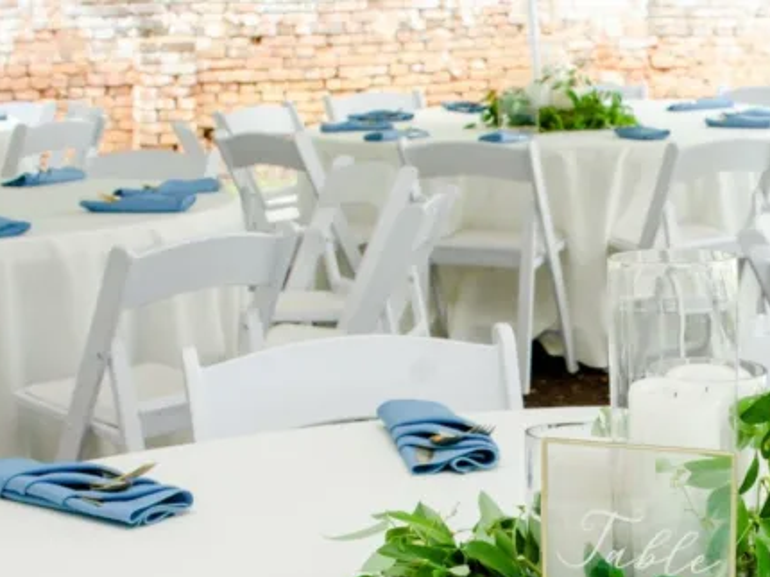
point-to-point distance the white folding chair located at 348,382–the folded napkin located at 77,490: 0.60 meters.
